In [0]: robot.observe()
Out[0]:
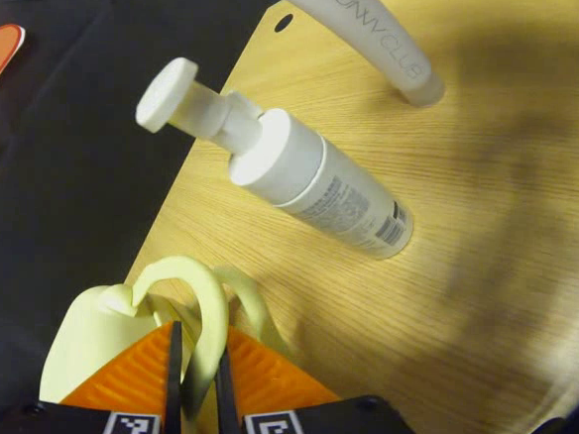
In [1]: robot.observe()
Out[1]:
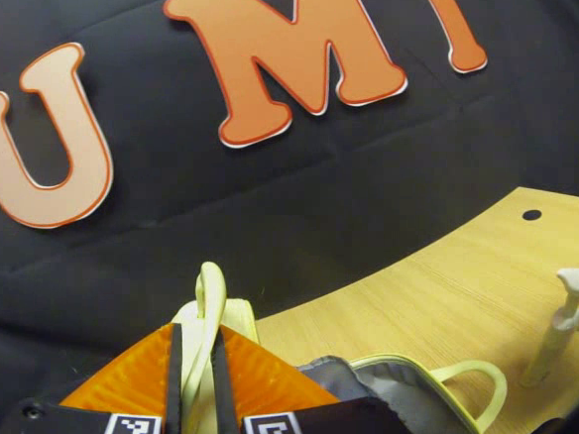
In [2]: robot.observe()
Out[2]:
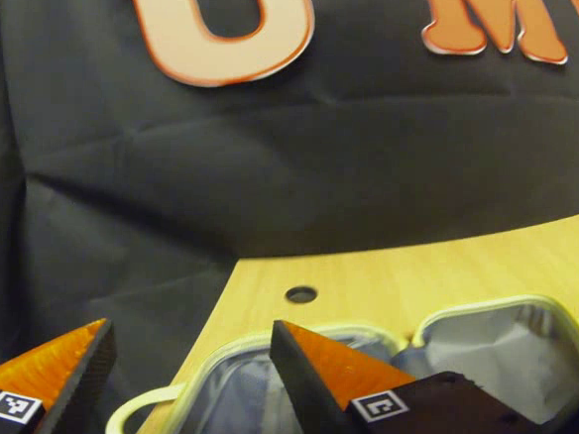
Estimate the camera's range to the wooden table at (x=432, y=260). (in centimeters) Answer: Around 57.2 cm.
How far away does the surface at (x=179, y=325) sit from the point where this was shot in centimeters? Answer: Around 59.5 cm.
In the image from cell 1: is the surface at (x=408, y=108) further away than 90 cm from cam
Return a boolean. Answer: False
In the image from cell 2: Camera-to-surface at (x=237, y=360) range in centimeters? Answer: Around 31.2 cm.
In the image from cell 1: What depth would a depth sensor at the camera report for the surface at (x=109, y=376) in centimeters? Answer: Around 8.4 cm.
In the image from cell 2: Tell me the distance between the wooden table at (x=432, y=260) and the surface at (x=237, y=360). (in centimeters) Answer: Around 42.9 cm.
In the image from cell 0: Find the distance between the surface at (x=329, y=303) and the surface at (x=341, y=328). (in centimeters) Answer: Around 2.8 cm.
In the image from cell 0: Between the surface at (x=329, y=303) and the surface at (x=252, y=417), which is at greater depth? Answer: The surface at (x=329, y=303).
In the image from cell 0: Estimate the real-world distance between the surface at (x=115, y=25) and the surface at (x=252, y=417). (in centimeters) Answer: Around 68.1 cm.
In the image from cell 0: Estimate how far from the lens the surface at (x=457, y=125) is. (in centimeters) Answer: Around 22.3 cm.
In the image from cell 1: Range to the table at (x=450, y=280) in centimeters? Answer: Around 58.2 cm.
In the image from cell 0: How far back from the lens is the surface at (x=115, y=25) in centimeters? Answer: Around 43.7 cm.
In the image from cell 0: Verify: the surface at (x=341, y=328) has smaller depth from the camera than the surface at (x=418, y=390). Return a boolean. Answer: False
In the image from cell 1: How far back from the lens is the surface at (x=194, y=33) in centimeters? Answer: Around 47.3 cm.
